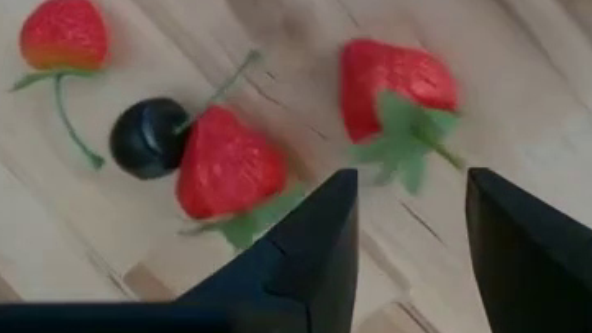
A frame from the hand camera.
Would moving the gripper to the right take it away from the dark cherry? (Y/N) Y
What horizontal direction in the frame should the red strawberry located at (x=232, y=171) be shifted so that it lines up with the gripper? Right
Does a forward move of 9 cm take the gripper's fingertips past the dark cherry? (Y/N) Y
